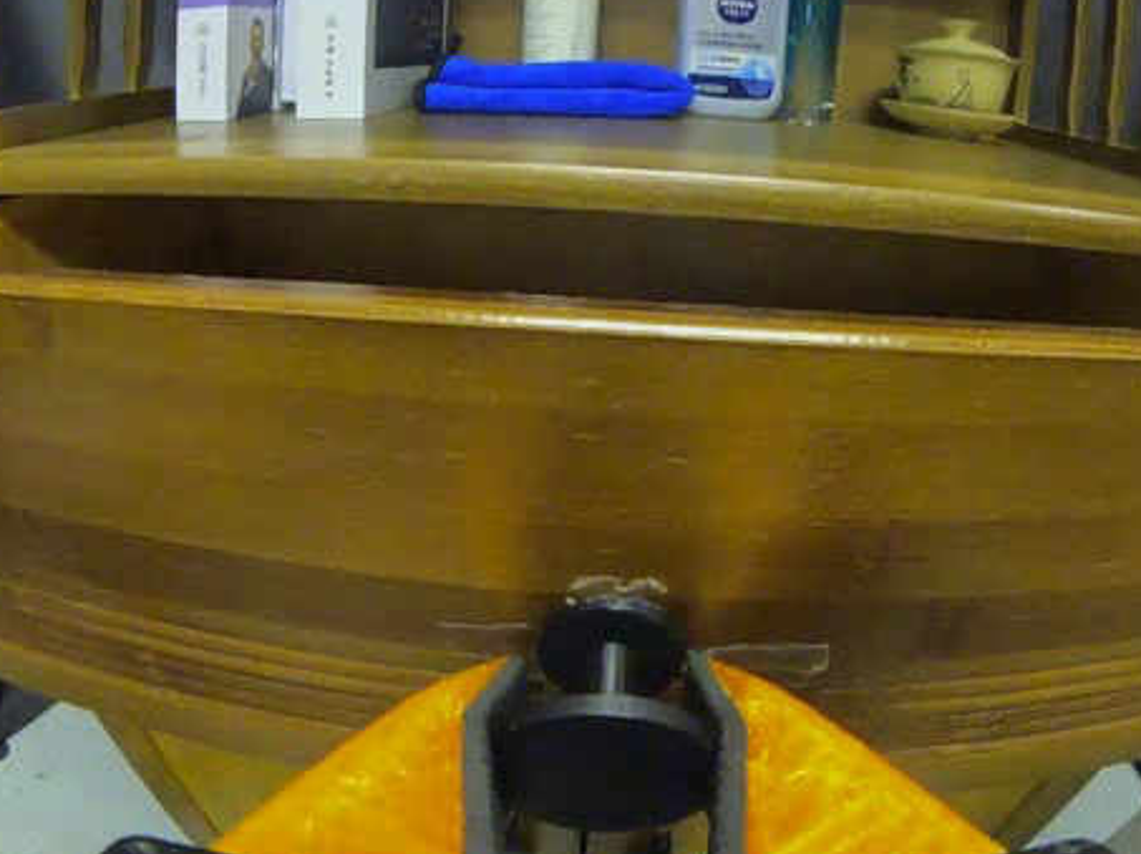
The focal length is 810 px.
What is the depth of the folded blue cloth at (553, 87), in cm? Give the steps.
True size ≈ 13.9 cm
Edges: (424, 84), (696, 92)
Size in pixels = sqrt((696 - 424)^2 + (92 - 84)^2) = 272 px
Distance = focal length * true size / size in pixels = 810 * 13.9 / 272 = 41.4 cm
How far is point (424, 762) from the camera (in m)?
0.097
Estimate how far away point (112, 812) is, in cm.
55.8
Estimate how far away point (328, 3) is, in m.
0.339
